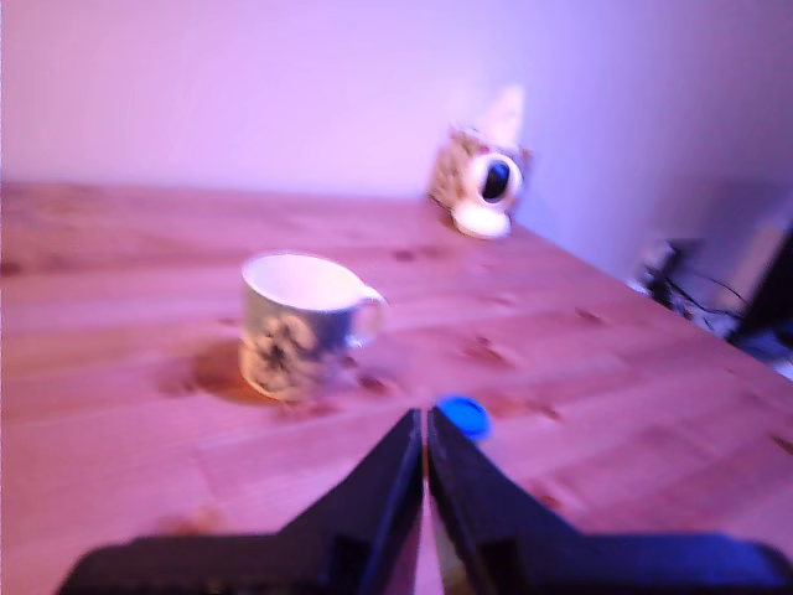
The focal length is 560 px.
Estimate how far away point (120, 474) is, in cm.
30.4
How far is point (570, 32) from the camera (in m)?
0.93
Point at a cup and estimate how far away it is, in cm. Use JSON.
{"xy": [304, 319], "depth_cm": 37.2}
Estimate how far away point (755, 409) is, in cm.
54.0
